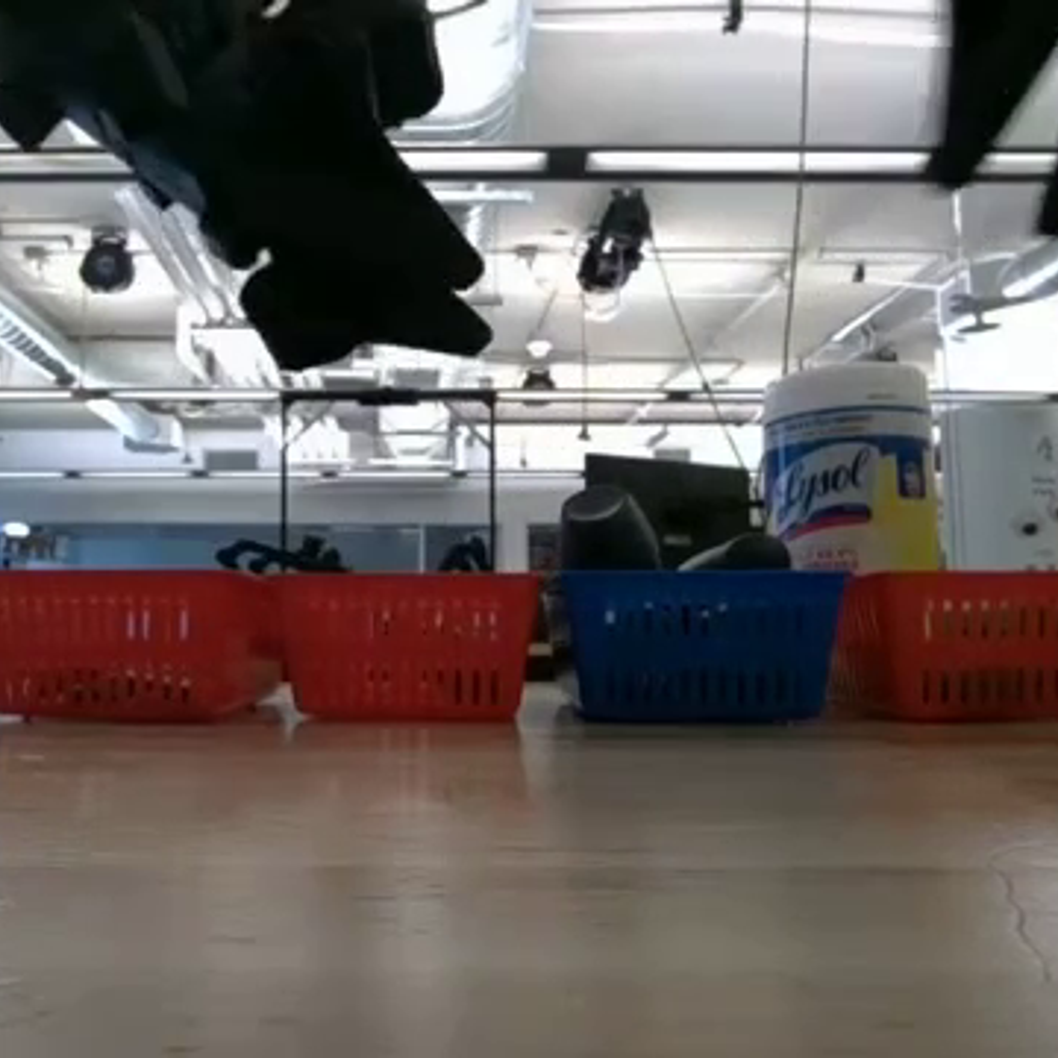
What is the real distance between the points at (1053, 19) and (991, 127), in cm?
3.1
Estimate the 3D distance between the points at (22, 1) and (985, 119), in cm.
34.8
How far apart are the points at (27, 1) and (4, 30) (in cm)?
1.6
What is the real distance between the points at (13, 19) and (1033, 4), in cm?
35.5
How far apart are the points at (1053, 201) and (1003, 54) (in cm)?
7.4
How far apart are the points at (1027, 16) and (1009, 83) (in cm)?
1.8
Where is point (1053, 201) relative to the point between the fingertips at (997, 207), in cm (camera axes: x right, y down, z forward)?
2.6, -0.5, 1.0
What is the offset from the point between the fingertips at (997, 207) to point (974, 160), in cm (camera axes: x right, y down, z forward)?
-2.1, -0.8, -2.1
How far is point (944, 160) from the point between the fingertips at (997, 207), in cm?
3.3
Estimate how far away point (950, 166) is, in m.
0.310
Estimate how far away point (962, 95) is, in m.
0.304
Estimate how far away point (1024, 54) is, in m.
0.285
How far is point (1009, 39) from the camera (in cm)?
28.7
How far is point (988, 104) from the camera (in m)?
0.296
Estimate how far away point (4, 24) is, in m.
0.380
